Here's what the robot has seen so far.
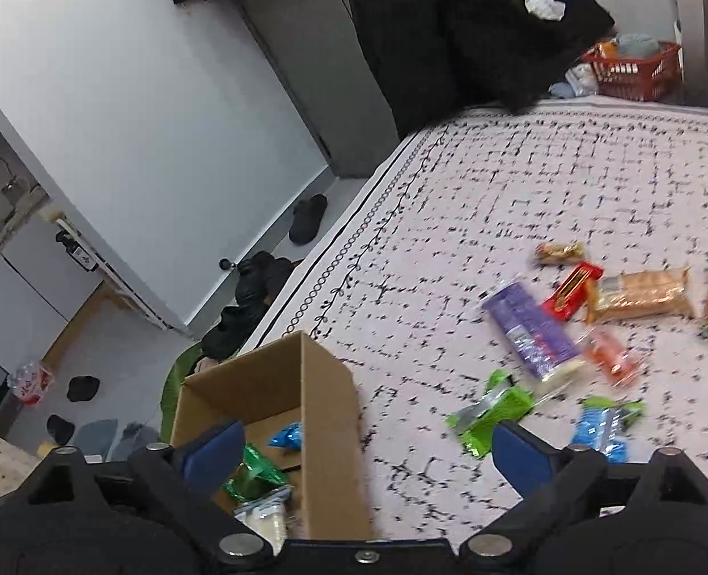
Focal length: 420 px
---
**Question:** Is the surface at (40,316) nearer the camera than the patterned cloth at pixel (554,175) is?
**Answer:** No

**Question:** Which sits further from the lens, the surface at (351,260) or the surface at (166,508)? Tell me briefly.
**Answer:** The surface at (351,260) is further away.

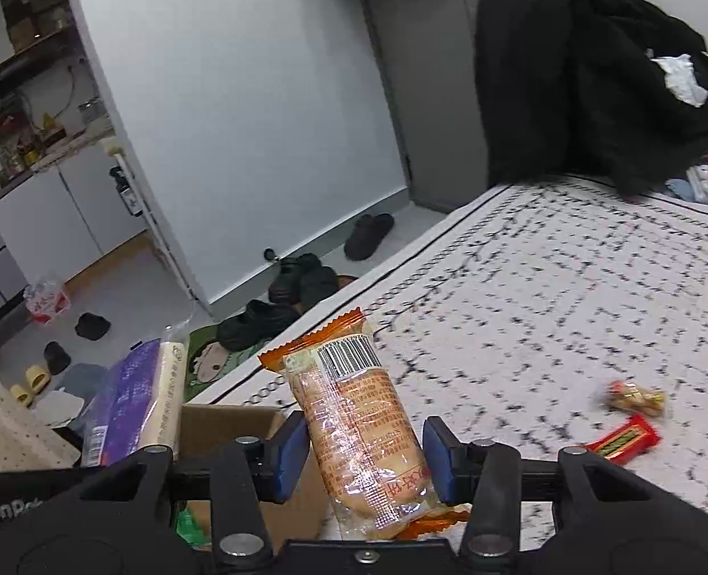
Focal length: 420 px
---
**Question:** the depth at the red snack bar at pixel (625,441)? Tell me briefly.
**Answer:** Looks like 9.0 in.

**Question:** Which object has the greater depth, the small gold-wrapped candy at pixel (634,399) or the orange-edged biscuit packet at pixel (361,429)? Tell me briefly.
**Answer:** The small gold-wrapped candy sits farther back.

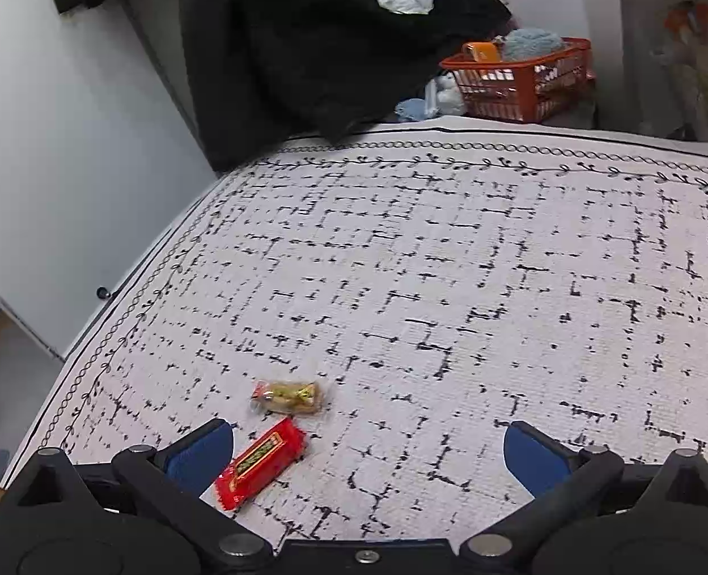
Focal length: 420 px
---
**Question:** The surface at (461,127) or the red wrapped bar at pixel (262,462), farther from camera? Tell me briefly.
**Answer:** That would be the surface at (461,127).

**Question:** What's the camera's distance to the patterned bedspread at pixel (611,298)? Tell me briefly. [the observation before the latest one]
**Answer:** Depth: 14.0 in.

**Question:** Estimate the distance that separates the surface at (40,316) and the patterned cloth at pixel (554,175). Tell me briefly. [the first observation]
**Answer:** They're about 97.2 in apart.

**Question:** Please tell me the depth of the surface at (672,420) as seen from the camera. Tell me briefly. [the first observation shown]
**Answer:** Approximately 8.9 in.

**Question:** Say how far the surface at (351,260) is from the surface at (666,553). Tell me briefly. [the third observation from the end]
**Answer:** Around 20.0 in, point to point.

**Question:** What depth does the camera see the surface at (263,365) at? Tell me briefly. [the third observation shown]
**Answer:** It's 12.2 in away.

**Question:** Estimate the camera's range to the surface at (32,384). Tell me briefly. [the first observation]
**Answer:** Depth: 67.7 in.

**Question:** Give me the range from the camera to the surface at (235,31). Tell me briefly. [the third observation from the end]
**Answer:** 52.0 in, roughly.

